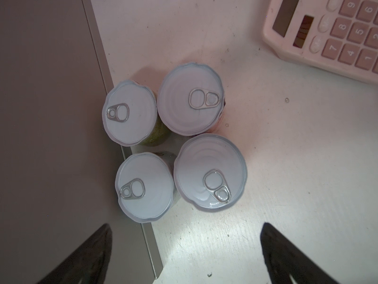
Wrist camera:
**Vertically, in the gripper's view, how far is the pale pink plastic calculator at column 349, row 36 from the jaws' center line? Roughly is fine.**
104 millimetres up in the wrist view.

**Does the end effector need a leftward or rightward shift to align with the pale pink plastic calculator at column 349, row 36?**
Easy: right.

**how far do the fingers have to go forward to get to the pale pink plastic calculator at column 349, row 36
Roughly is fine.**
That'd be 132 millimetres.

